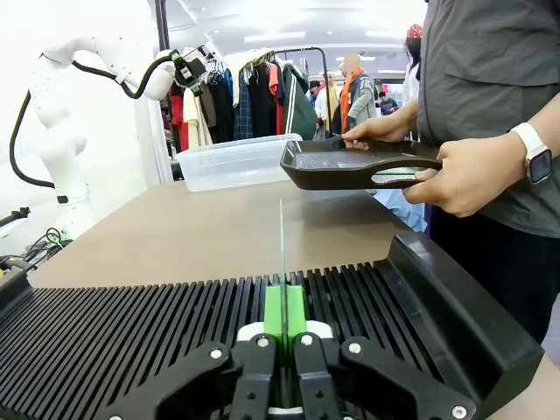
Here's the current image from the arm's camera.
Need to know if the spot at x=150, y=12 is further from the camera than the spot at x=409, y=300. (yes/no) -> yes
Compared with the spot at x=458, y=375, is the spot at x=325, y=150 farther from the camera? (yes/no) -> yes
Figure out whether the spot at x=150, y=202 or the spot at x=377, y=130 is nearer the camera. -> spot at x=377, y=130
